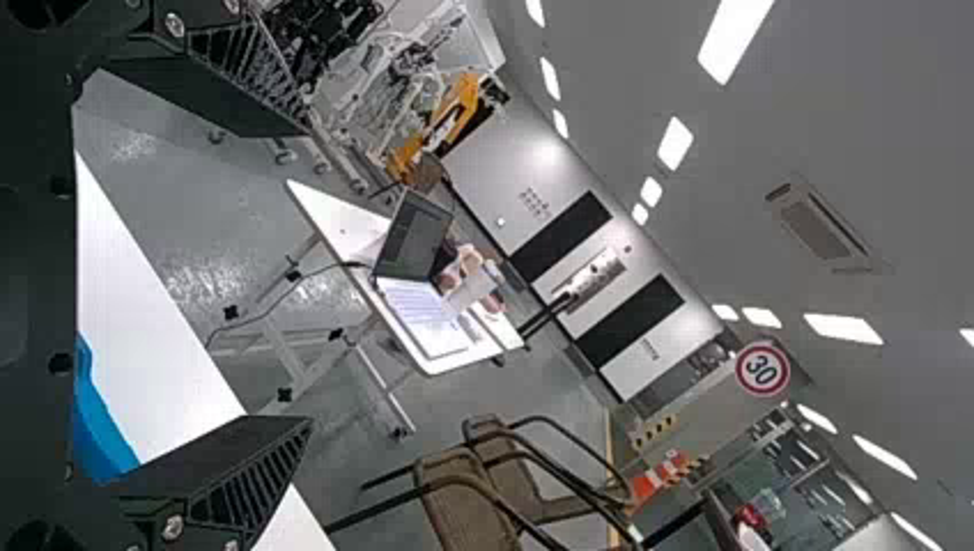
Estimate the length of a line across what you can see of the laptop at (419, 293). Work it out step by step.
Actual span ≈ 39.6 cm
Edges: (404, 194), (430, 360)
Span in pixels = sqrt((430 - 404)^2 + (360 - 194)^2) = 168 px
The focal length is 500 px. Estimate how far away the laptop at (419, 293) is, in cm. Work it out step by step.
Depth = focal length * actual span / span in pixels = 500 * 39.6 / 168 = 117.9 cm
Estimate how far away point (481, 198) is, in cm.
889.6
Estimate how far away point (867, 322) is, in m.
4.33
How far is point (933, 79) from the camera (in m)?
2.13
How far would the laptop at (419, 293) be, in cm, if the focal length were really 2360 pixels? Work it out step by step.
Depth = focal length * actual span / span in pixels = 2360 * 39.6 / 168 = 556.3 cm
